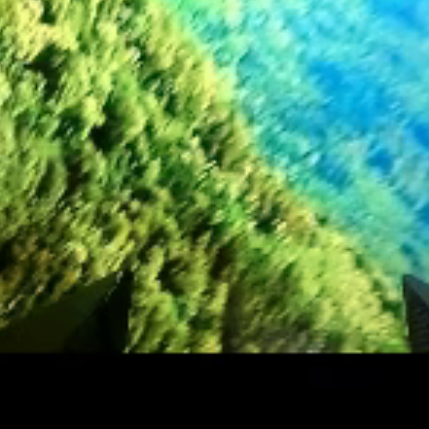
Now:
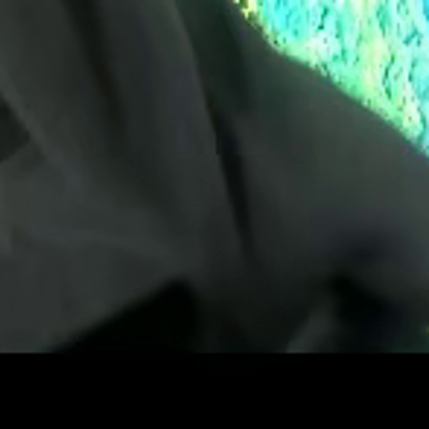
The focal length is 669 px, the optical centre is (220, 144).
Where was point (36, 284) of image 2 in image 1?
out of view
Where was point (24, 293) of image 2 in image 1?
out of view
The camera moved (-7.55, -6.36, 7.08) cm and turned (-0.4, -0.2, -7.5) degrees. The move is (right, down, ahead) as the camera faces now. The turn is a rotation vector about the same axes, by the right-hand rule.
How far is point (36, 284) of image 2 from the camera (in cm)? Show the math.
Same point in image 1: out of view, so can't triangulate
Depth by eye ~ 20.4 cm
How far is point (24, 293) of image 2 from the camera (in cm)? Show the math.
Same point in image 1: out of view, so can't triangulate
Depth by eye ~ 20.4 cm
